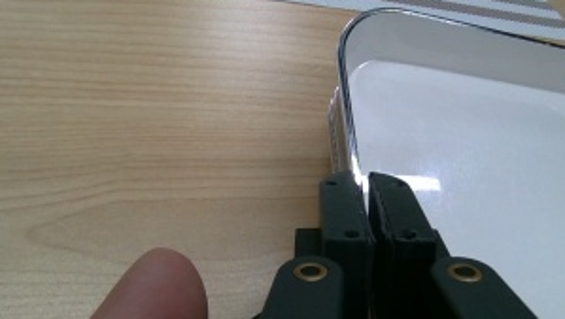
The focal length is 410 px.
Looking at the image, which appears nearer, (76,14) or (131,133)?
(131,133)

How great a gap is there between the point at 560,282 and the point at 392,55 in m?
0.118

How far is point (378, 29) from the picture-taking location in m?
0.174

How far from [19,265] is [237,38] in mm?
127

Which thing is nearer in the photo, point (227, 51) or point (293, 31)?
point (227, 51)

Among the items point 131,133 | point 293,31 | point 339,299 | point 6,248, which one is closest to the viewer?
point 339,299

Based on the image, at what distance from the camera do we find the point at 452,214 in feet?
0.504

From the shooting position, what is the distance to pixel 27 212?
12.7 cm

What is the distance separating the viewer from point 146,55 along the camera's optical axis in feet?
0.582

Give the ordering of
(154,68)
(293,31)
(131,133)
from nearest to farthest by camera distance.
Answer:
(131,133) < (154,68) < (293,31)

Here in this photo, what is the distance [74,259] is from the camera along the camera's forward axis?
0.121m

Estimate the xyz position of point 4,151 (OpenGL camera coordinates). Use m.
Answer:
(-0.087, 0.002, -0.138)

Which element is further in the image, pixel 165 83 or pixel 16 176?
pixel 165 83

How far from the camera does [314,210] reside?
0.146 metres

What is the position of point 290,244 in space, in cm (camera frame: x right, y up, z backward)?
(0.3, -2.8, -13.6)

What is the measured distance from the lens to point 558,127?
19.1 cm

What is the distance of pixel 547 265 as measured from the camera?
0.148 metres

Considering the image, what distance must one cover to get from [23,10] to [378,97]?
0.149 meters

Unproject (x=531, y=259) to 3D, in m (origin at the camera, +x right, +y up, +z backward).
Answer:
(0.097, -0.039, -0.148)

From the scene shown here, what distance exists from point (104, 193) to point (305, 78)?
0.322 ft

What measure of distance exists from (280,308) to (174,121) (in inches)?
4.38

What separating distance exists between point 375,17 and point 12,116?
13.6 centimetres

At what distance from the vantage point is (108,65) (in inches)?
6.69
